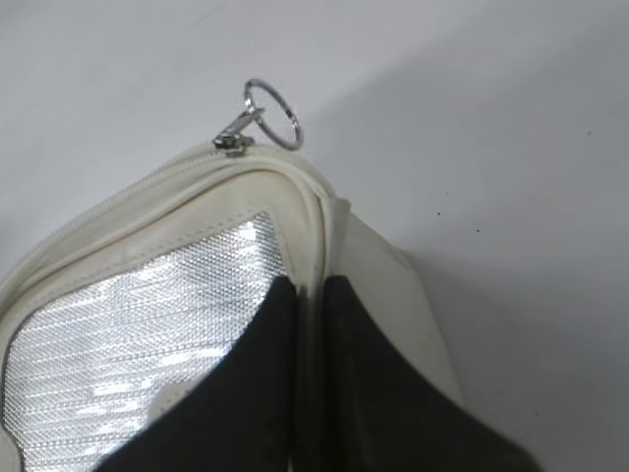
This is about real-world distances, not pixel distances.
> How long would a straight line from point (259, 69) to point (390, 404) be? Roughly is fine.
11 inches
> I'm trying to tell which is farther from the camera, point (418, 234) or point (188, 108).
point (188, 108)
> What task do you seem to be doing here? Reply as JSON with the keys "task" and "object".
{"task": "handling or working the zip", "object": "cream bag with a silver panel"}
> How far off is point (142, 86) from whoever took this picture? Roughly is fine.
14 inches
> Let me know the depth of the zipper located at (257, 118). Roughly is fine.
12 inches
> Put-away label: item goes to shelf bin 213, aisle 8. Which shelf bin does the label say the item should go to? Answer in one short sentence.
It should go to shelf bin 213.
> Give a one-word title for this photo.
Zipper
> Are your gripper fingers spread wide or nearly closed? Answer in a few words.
Nearly closed together
